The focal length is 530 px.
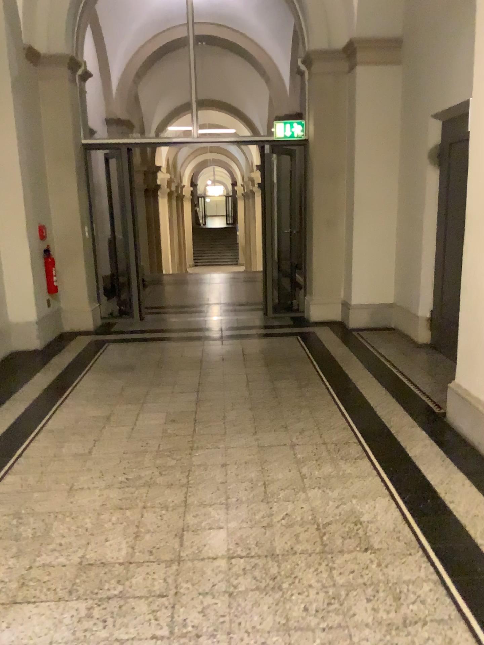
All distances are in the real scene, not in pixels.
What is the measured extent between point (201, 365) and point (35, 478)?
6.88ft

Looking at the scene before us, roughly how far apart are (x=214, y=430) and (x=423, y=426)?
1339 millimetres

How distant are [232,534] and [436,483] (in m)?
1.10

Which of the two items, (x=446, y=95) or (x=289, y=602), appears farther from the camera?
(x=446, y=95)

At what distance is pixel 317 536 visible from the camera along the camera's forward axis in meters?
2.32

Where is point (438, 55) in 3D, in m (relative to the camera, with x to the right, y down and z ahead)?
(1.71, -2.31, 4.66)

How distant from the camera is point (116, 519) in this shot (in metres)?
2.48

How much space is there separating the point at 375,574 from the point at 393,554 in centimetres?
16

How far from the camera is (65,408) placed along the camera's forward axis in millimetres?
3855

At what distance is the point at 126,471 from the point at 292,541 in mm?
1072

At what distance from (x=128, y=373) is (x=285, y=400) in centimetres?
147

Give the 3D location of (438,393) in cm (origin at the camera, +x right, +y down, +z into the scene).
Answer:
(147, 54, 402)

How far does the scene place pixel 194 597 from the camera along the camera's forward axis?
1979 mm

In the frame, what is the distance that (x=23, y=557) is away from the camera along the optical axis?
2238mm

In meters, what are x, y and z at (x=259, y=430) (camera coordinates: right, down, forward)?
(0.11, 0.70, 3.41)

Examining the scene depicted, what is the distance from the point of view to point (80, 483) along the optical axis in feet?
9.19

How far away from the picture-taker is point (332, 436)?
332 cm

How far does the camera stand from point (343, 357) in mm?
4953

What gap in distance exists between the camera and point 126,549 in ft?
7.43
